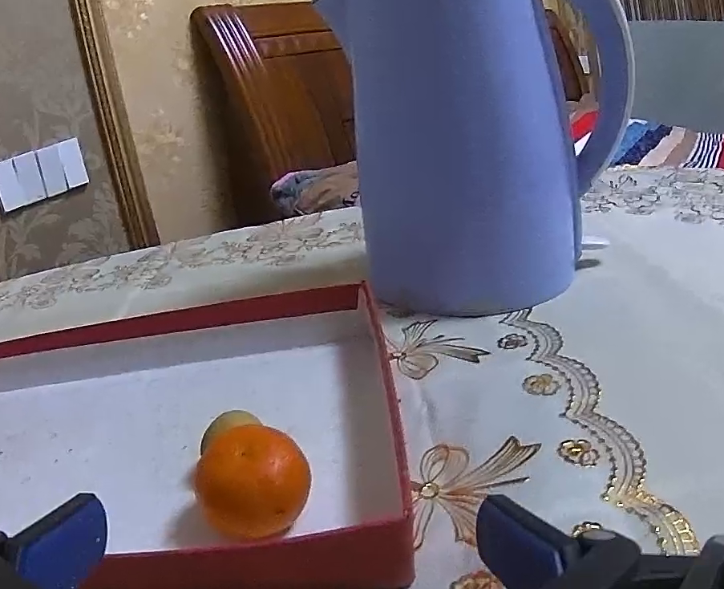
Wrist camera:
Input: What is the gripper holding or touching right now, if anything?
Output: Nothing; it looks empty
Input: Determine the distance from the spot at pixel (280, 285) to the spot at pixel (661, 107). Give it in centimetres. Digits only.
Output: 341.1
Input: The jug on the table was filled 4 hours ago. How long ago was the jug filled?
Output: 4 hours ago
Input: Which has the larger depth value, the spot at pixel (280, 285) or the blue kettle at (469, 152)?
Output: spot at pixel (280, 285)
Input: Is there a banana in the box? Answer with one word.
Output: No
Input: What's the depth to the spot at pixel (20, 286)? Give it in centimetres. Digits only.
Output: 60.4
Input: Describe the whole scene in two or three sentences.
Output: A table with a pale, embroidered cloth holds a large periwinkle-blue jug and a shallow red-rimmed box with a white inside. In the box are an orange citrus fruit and a small greenish-yellow round object partly hidden behind it. Behind the table are a wooden chair back, patterned wallpaper and a set of white wall switches.
